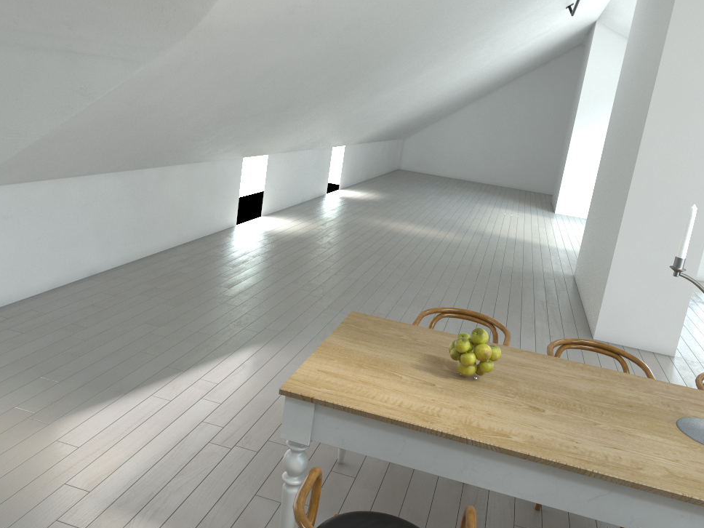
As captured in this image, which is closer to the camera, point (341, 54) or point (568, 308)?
point (341, 54)

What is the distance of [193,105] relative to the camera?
16.1 feet

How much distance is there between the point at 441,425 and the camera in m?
2.23

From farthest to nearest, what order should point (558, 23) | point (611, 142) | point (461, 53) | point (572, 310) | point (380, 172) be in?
point (380, 172), point (558, 23), point (461, 53), point (611, 142), point (572, 310)

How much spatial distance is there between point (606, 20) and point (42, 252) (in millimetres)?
11948

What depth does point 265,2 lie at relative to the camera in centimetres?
360

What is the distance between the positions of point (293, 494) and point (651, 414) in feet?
4.72

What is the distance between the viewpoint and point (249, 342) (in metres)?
4.75

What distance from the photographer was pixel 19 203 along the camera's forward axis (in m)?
4.68

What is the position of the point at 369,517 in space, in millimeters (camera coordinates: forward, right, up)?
(2188, 57, -849)

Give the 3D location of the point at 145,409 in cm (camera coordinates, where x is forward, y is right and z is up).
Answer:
(362, -115, -81)

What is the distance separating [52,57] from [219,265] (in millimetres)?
3095

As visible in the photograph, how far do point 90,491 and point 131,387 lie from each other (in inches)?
40.0

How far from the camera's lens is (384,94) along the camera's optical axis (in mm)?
8990

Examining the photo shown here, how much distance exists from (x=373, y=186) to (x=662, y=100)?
364 inches

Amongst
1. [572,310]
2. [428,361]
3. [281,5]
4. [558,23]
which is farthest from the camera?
[558,23]

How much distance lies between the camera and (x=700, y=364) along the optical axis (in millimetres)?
5764

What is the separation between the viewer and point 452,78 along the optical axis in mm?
11003

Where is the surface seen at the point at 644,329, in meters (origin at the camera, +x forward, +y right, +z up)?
(5.89, 2.65, -0.59)

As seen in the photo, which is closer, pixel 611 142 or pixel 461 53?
pixel 611 142

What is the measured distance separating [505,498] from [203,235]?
17.3 ft

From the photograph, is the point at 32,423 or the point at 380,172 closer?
the point at 32,423

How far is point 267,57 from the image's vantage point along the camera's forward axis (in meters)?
4.62
